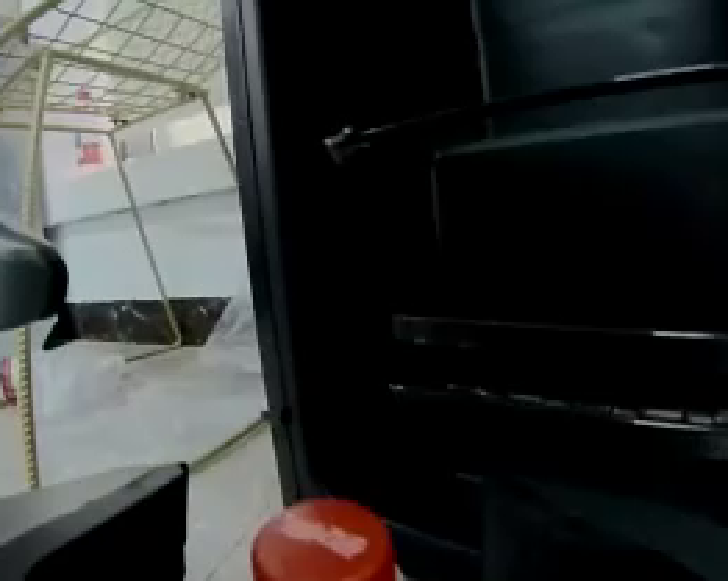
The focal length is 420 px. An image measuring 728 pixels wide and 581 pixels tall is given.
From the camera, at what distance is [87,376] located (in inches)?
19.84

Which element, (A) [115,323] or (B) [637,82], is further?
(A) [115,323]

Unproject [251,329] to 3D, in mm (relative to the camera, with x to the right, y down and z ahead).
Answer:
(-148, 52, 541)

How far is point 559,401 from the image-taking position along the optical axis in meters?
0.198

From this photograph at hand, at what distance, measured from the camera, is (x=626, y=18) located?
33.1 centimetres

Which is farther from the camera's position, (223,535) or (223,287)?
(223,287)

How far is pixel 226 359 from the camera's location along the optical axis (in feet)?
1.725

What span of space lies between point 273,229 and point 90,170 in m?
0.901

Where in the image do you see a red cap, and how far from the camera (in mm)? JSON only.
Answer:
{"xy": [329, 576], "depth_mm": 69}

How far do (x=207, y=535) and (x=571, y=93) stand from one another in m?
0.358

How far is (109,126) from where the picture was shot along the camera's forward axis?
60.2 centimetres

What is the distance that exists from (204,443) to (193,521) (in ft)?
0.423

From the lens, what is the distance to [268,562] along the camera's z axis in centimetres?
7.1

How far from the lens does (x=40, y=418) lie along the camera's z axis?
457mm

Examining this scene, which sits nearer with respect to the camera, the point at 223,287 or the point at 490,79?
the point at 490,79

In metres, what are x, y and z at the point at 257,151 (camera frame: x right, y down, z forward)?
(-0.056, -0.074, 0.212)

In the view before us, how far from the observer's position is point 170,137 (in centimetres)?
72.5

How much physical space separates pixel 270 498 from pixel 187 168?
1.993 ft
